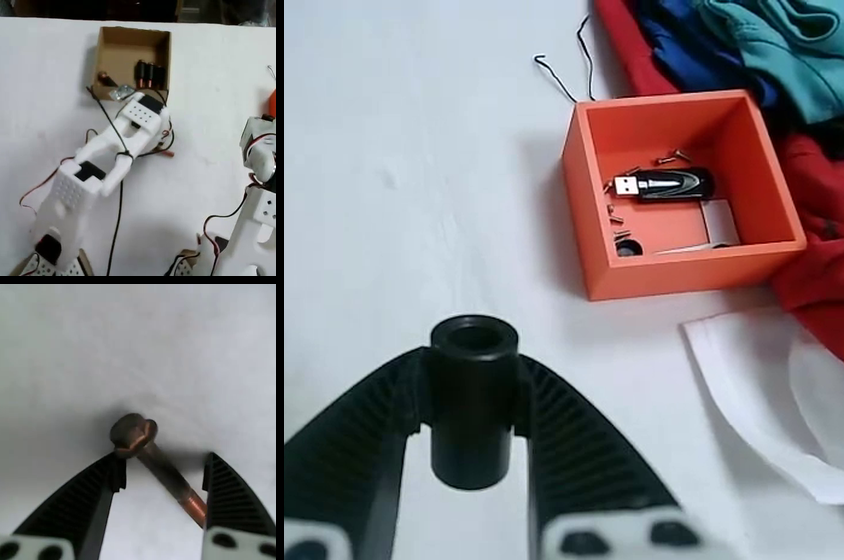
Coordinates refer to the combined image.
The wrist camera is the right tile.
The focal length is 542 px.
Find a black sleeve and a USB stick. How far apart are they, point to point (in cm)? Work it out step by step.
Black sleeve: at (472, 398), depth ≈ 12.1 cm
USB stick: at (664, 185), depth ≈ 32.5 cm
Offset in the image plane ≈ 13.9 cm
Depth offset = 32.5 − 12.1 = 20.4 cm
Total distance = √(offset in the image plane² + depth offset²) = √(13.9² + 20.4²) = 24.7 cm
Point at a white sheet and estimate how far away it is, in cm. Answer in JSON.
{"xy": [767, 385], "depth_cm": 29.2}
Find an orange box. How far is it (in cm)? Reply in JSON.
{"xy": [673, 260], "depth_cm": 26.8}
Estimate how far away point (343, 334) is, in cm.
29.9
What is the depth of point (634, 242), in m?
0.316
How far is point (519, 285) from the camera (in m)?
0.312
